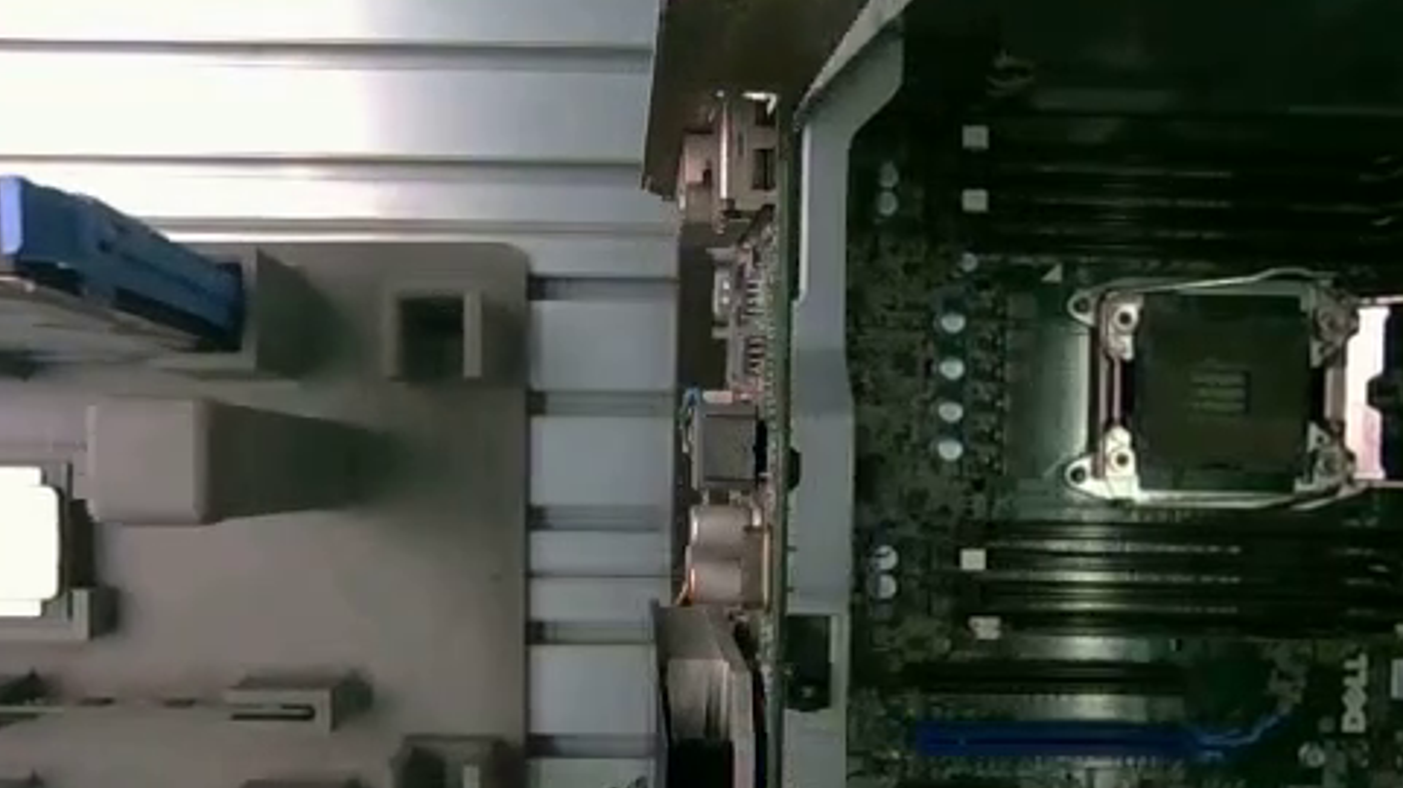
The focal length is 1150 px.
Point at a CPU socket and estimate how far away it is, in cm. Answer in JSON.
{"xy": [1220, 375], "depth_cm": 38.0}
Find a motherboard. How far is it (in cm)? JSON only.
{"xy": [1220, 663], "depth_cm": 38.2}
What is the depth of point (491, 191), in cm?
39.9
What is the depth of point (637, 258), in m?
0.399
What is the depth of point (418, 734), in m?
0.396
